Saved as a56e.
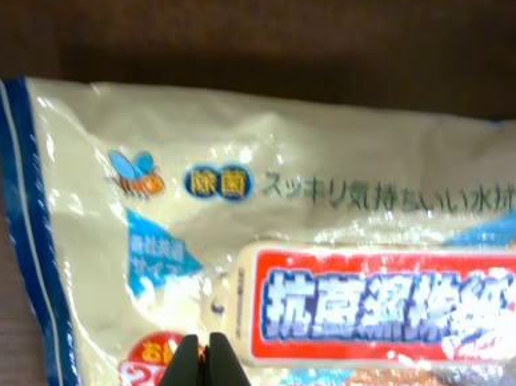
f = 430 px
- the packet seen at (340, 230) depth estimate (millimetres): 134
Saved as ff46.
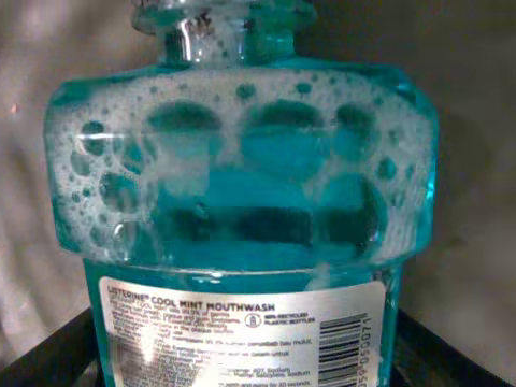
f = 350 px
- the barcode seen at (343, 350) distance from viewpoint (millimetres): 62
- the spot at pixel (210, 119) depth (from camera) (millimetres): 52
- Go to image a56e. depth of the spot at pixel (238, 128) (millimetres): 122
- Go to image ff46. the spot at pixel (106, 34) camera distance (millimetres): 92
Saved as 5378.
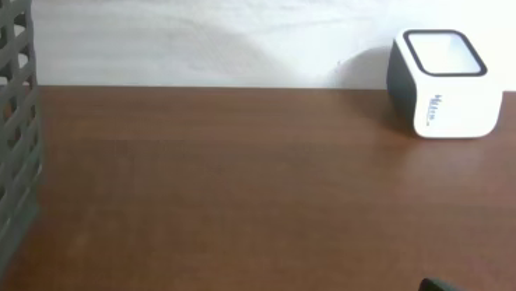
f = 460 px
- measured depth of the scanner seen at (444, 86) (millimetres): 501
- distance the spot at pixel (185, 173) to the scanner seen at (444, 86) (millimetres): 283
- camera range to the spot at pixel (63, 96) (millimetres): 575
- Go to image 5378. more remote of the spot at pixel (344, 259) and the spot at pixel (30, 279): spot at pixel (344, 259)
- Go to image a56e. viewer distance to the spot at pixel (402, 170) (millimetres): 133
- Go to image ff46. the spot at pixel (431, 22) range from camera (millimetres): 86
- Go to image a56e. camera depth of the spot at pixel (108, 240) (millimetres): 131
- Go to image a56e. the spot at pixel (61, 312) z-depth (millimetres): 141
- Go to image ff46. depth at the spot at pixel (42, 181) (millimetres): 105
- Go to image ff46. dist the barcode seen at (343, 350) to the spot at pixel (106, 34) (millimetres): 94
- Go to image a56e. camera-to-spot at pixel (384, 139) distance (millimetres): 132
